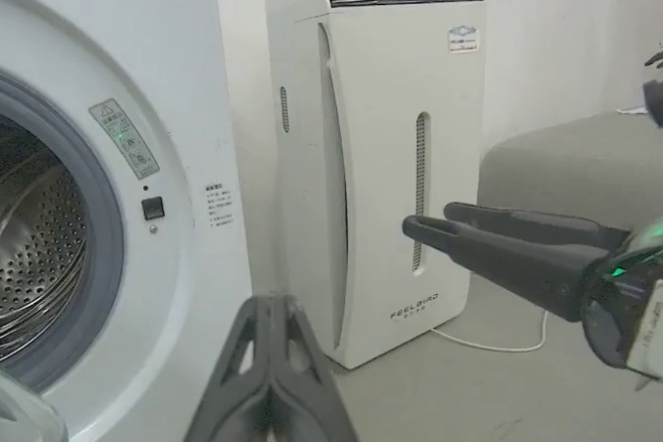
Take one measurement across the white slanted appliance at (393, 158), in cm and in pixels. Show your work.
Real size ≈ 39.1 cm
Endpoints: (278, 167), (478, 153)
Size in pixels = √((478 - 278)² + (167 - 153)²) = 200 px
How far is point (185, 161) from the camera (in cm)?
49.2
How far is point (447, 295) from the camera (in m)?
1.092
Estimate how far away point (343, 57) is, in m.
0.736
